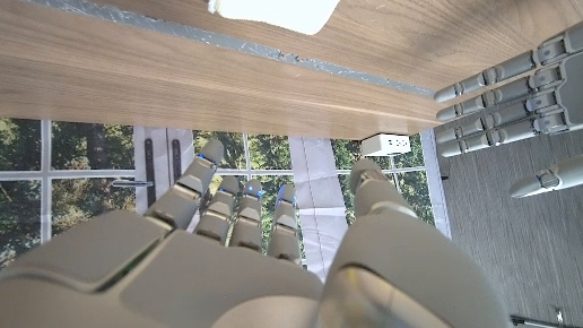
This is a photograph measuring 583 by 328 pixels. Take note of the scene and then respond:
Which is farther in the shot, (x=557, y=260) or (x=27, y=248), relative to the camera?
(x=557, y=260)

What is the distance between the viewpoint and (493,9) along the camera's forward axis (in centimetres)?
30.8

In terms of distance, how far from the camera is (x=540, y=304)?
4.571 ft

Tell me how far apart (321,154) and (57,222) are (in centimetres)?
56.1

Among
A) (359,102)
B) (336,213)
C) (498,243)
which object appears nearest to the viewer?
(359,102)

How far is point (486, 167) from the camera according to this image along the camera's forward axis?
5.344 feet

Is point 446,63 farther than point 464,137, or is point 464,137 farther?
point 446,63

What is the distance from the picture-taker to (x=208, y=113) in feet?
1.50

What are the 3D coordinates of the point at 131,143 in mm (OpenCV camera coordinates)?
(-289, -33, 453)

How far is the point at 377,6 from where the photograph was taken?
0.28 meters

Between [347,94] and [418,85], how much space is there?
0.13m

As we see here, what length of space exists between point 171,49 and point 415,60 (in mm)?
333

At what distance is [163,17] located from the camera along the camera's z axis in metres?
0.25

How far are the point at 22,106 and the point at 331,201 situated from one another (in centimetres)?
60.5

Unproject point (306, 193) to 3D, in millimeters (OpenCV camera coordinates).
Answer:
(38, 72, 634)

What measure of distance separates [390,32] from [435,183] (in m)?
0.75

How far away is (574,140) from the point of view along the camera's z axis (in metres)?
1.35

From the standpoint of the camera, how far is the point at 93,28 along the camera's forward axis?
247 mm

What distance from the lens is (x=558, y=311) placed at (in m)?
1.34

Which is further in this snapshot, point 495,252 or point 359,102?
point 495,252

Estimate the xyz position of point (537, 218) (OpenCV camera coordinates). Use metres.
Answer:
(1.380, 0.290, 1.423)

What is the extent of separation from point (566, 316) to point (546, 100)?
5.825 ft

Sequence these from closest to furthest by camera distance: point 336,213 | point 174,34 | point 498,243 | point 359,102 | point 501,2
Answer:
1. point 174,34
2. point 501,2
3. point 359,102
4. point 336,213
5. point 498,243
